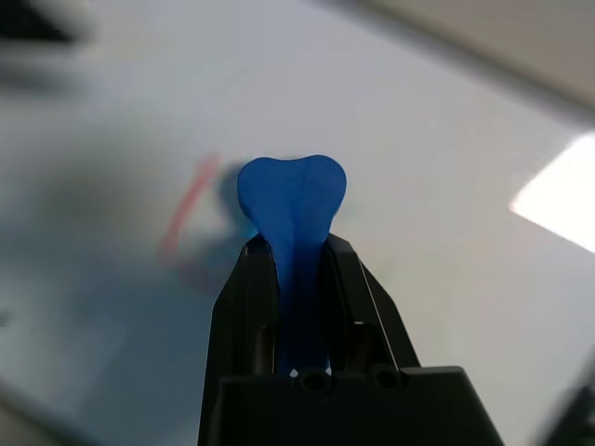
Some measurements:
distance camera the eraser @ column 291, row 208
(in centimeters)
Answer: 12.8 cm.
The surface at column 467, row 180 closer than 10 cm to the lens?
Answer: No.
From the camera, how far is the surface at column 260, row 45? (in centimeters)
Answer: 17.1 cm.
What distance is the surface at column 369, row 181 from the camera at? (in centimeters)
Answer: 16.7 cm.
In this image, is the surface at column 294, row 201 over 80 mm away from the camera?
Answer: Yes.
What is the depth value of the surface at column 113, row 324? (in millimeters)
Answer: 164 mm.
